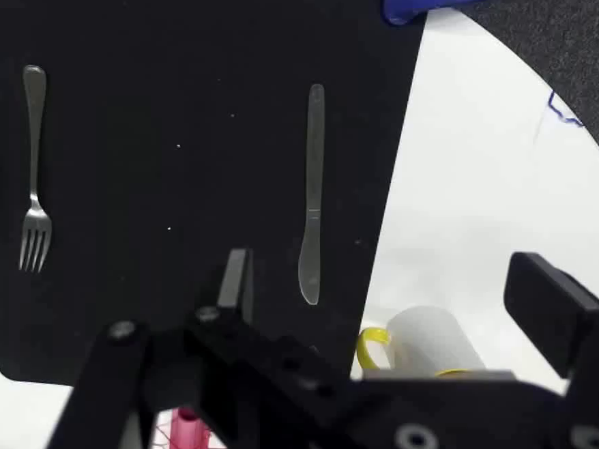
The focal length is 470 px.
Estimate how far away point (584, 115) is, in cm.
115.8
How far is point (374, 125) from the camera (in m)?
0.404
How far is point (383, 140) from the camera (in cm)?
41.0
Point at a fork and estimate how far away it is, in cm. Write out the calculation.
Position in the image: (36, 221)
Opposite edges: (35, 271), (38, 67)
Size in the image = sqrt((38 - 35)**2 + (271 - 67)**2) = 204 px
Actual size ~ 18.8 cm
Depth = focal length * actual size / size in the image = 470 * 18.8 / 204 = 43.3 cm
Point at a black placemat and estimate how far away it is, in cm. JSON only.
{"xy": [185, 52], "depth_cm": 37.7}
